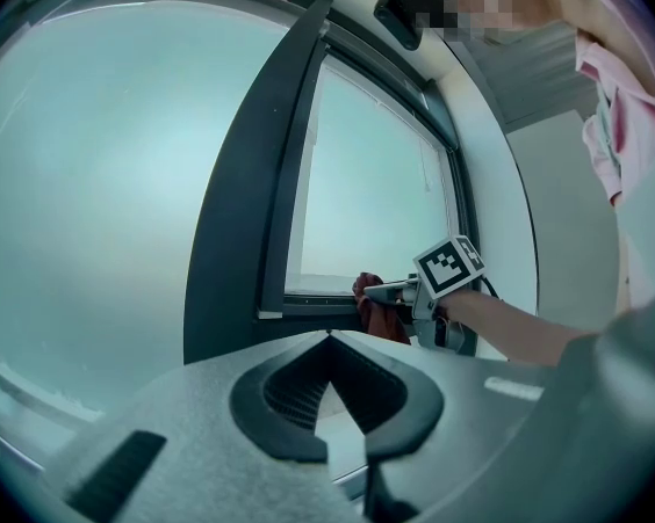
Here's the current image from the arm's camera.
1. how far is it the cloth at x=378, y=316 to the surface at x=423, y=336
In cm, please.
8.2 cm.
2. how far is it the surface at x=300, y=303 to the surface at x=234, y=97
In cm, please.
44.9 cm.
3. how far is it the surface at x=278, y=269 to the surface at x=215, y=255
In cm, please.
8.7 cm.
